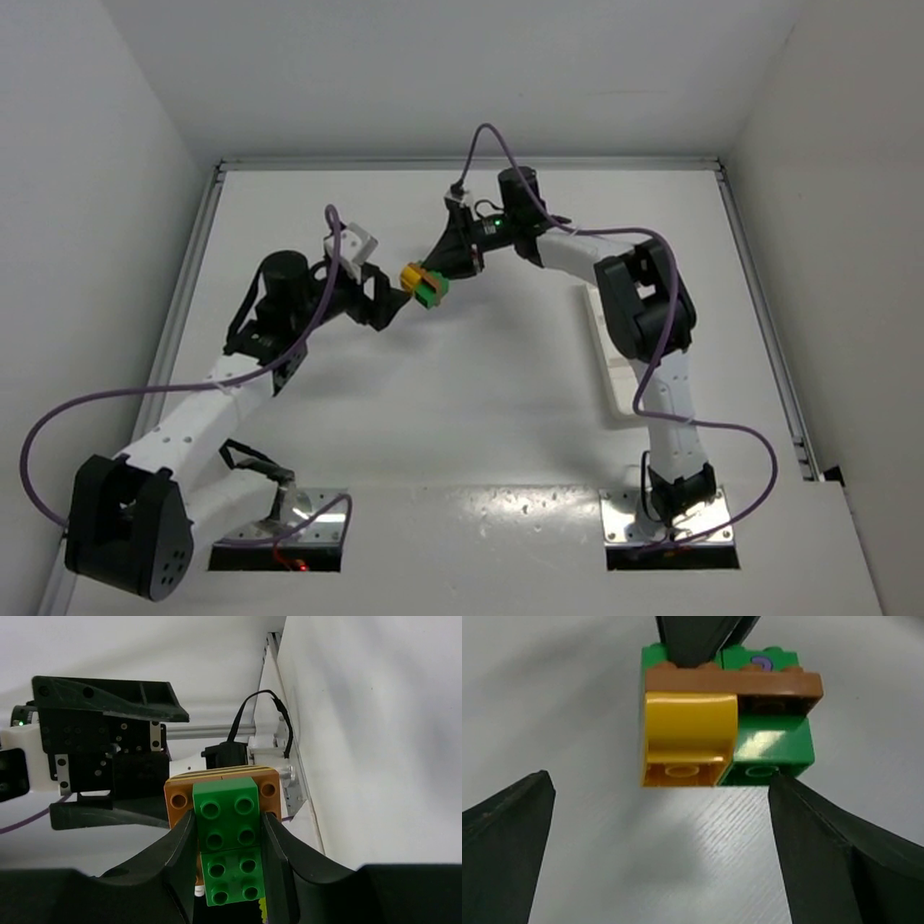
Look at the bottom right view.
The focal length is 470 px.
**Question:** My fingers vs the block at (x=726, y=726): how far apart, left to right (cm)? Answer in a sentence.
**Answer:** Taken left-right from the claw, the block at (x=726, y=726) is located 2.2 centimetres right.

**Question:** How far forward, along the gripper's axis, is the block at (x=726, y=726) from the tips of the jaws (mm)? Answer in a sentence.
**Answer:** Moving straight along its axis, the tool tip reaches the level of the block at (x=726, y=726) after 16 millimetres.

